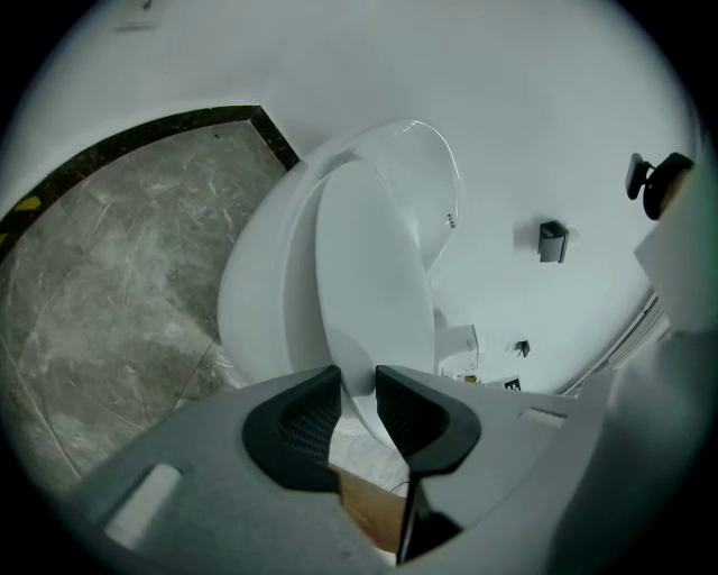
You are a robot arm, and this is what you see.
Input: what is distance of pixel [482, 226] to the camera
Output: ~663 millimetres
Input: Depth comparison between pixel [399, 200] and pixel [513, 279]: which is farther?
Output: pixel [513, 279]
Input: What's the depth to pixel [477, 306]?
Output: ~1005 millimetres
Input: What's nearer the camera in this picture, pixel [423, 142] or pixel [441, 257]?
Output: pixel [423, 142]
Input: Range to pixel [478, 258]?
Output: ~782 millimetres
